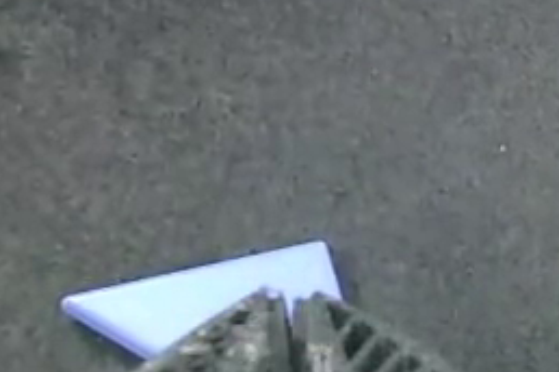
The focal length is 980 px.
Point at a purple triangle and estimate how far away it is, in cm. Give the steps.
Pixel: (174, 299)
Edge pixels: (90, 330), (335, 276)
Apparent size = sqrt((335 - 90)**2 + (330 - 276)**2) = 251 px
Actual size ~ 4.4 cm
Depth = focal length * actual size / apparent size = 980 * 4.4 / 251 = 17.2 cm
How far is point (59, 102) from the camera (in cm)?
19.2
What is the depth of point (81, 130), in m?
0.191
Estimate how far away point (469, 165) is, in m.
0.206
